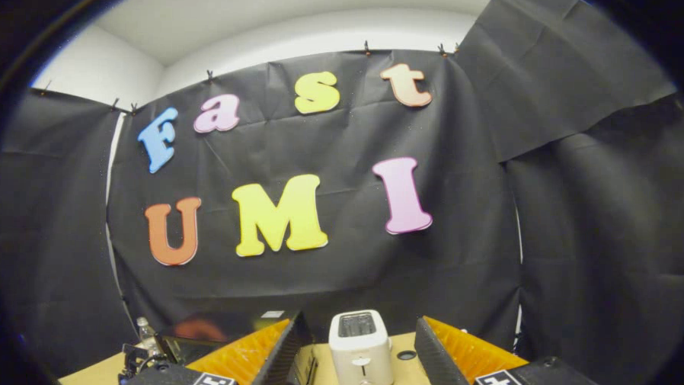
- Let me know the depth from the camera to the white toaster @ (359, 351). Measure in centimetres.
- Around 37.8 centimetres.
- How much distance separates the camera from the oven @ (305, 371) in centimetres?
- Depth: 39.7 centimetres.
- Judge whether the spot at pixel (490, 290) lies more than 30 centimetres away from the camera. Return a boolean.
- True
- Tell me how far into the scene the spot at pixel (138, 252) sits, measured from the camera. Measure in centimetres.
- 75.6 centimetres.
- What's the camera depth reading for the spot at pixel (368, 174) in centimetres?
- About 89.0 centimetres from the camera.
